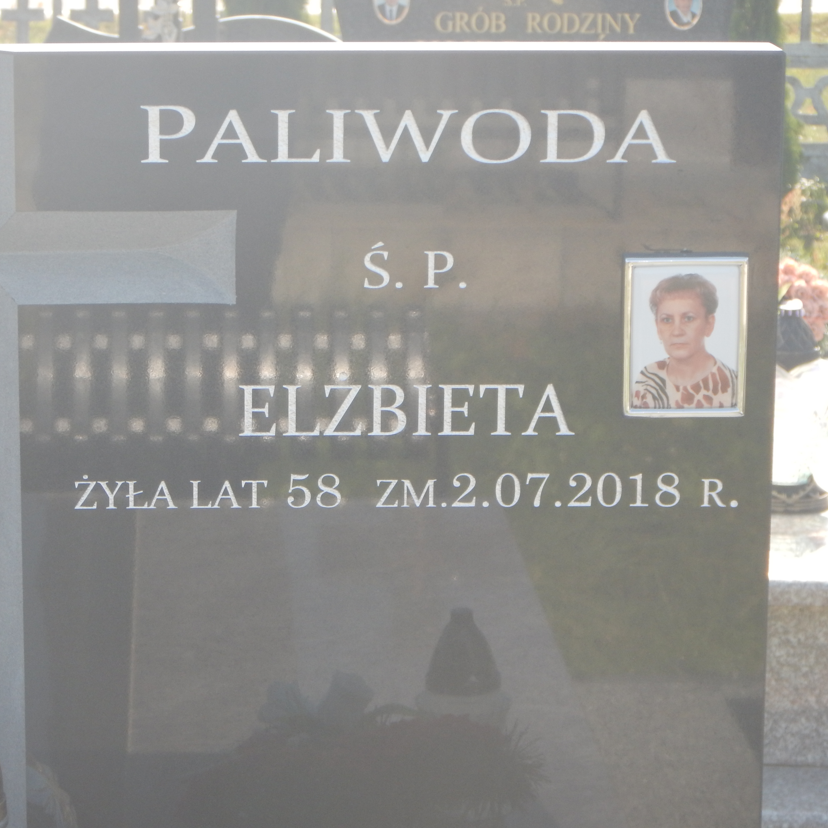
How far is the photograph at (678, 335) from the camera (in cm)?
260.0
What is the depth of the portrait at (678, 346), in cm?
260.0
